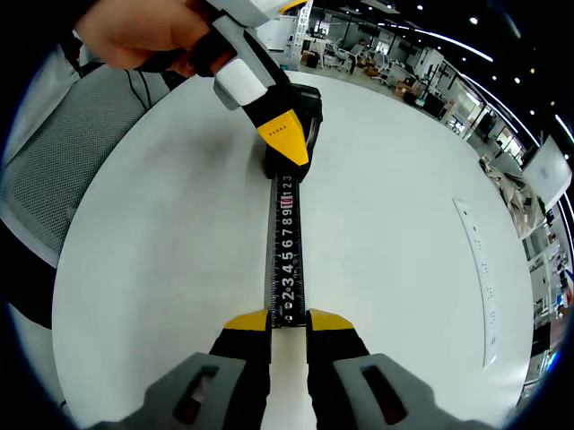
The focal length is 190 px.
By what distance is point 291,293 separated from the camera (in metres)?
0.115

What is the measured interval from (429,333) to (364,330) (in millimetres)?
82

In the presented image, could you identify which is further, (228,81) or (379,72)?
(379,72)

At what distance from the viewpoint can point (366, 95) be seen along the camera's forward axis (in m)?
0.414

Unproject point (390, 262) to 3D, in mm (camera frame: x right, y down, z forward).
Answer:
(95, 40, 160)

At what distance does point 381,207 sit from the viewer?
0.636ft

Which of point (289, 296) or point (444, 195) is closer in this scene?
point (289, 296)

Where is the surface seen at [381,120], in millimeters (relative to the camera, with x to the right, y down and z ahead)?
(193, -214, 328)

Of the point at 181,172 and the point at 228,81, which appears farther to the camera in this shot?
the point at 181,172

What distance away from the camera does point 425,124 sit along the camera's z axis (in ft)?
1.386

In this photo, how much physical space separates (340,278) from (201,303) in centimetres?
11.0

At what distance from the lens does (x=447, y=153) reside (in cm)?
34.3

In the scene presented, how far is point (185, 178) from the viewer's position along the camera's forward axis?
174mm

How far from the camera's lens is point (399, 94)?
9.710 feet

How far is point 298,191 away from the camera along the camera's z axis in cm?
16.6

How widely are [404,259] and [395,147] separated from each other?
0.210 metres

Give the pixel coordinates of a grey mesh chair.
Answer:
(54, 179)

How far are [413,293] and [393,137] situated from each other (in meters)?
0.282
